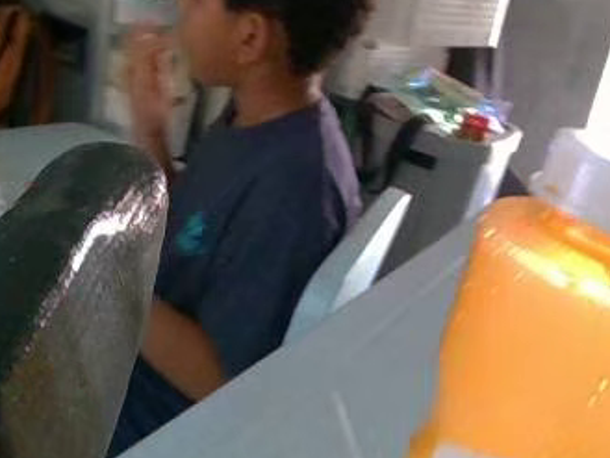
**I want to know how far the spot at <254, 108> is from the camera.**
83.4 cm

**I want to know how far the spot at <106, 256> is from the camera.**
7.9 cm

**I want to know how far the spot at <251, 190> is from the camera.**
76.7 cm

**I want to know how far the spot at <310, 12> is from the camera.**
78.9 cm

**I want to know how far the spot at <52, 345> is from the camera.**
6.8 cm

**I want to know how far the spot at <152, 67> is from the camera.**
86.9 cm

